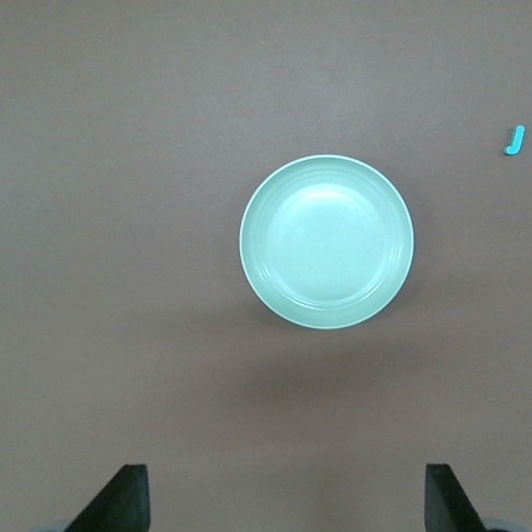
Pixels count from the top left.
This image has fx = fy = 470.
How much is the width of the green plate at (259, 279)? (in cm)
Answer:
In reality, the green plate at (259, 279) is 19.7 cm wide.
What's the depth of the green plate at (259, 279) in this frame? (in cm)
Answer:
The depth of the green plate at (259, 279) is 54.5 cm.
